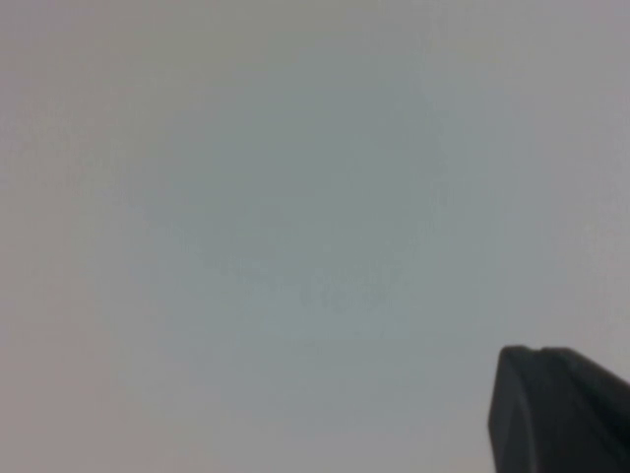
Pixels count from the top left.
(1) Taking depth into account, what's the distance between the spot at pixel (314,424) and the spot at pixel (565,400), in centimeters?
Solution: It comes to 44.9 cm.
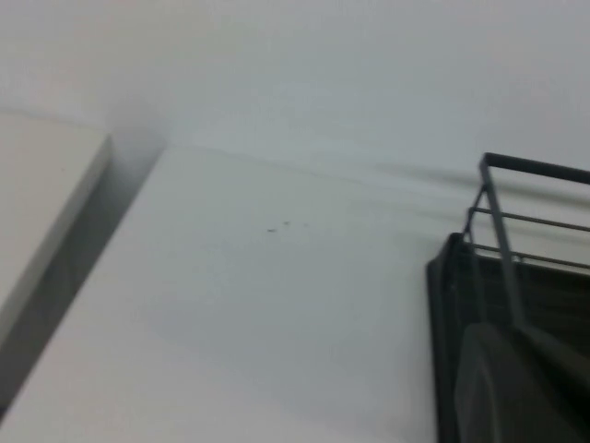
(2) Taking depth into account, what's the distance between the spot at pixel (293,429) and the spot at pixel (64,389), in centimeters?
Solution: It comes to 16.5 cm.
